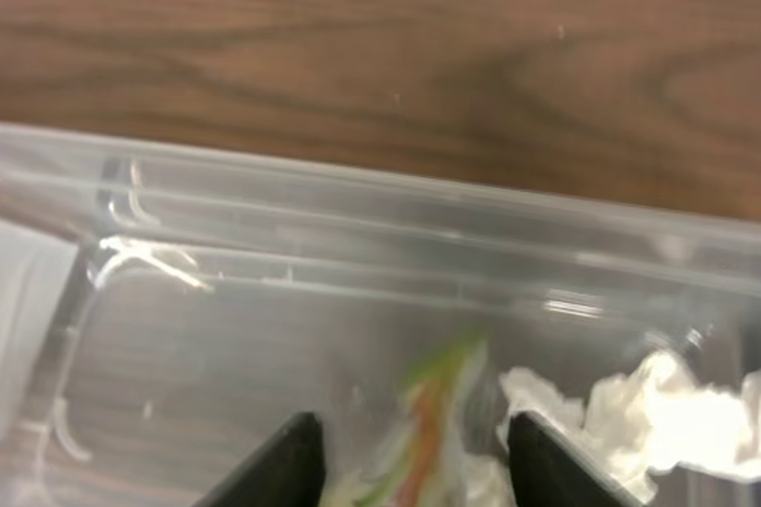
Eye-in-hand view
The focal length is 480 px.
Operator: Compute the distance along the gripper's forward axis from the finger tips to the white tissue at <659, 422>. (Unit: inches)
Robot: Still 2.3 in.
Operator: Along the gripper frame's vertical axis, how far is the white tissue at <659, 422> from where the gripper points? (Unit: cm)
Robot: Shift 5.4 cm down.
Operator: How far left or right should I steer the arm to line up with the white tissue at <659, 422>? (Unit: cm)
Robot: From here, 9.0 cm right.
